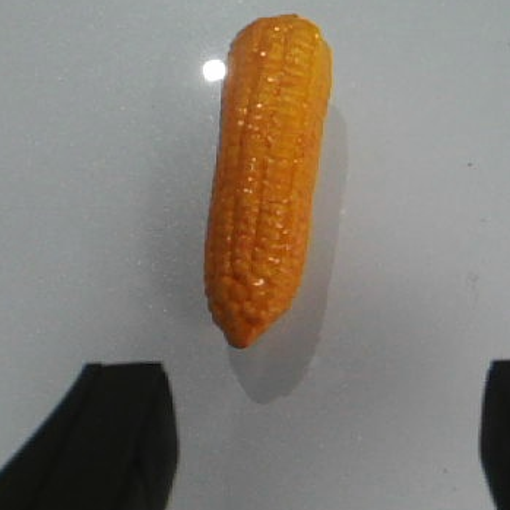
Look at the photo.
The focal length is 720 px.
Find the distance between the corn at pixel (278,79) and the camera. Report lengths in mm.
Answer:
Estimated at 280 millimeters.
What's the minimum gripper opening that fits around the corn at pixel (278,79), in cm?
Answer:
About 3.8 centimeters across.
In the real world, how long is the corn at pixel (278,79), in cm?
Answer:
I'd guess 13.4 centimeters.
